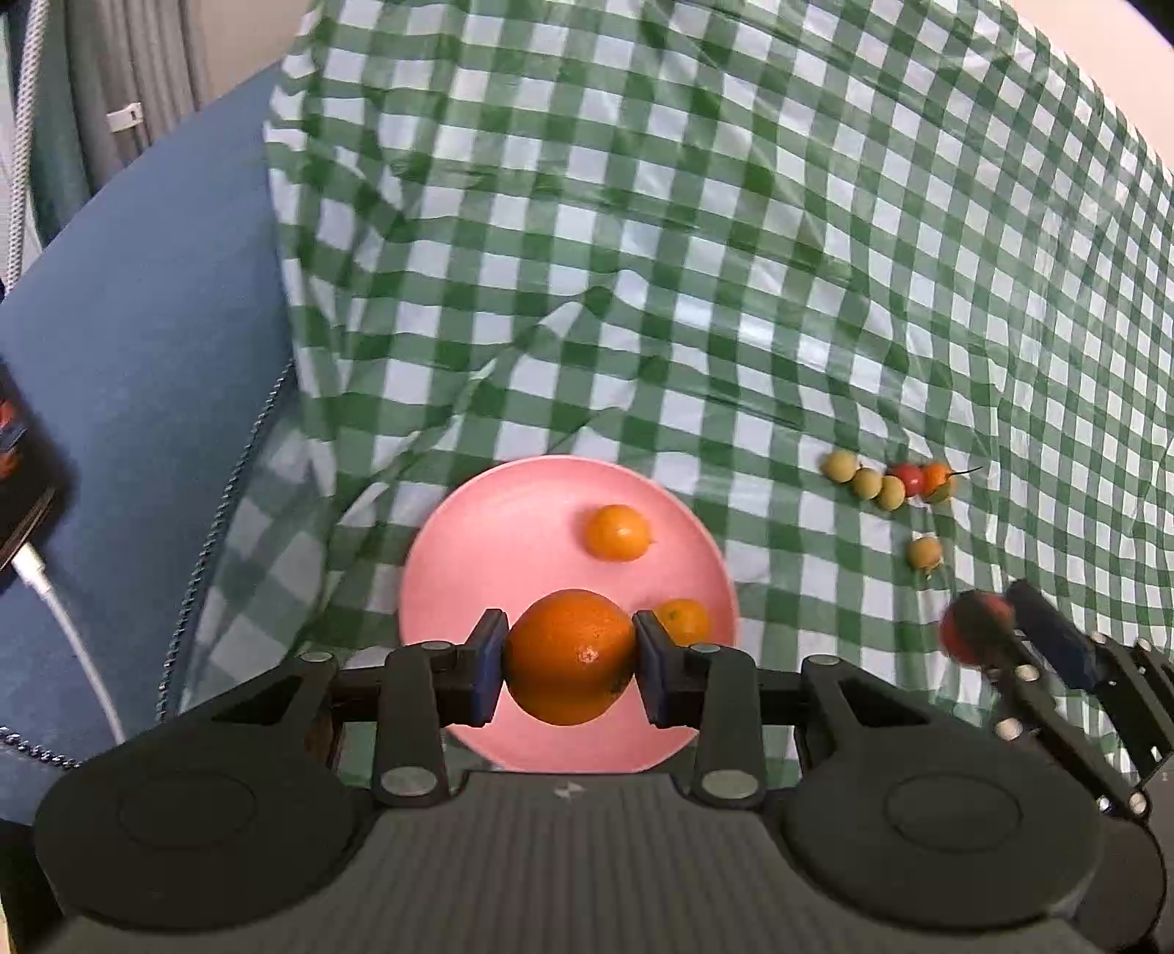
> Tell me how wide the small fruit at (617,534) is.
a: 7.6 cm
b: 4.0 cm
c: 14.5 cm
b: 4.0 cm
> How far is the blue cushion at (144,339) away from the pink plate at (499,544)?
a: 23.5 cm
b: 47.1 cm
a: 23.5 cm
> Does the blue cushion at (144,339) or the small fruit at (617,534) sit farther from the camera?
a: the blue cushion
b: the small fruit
b: the small fruit
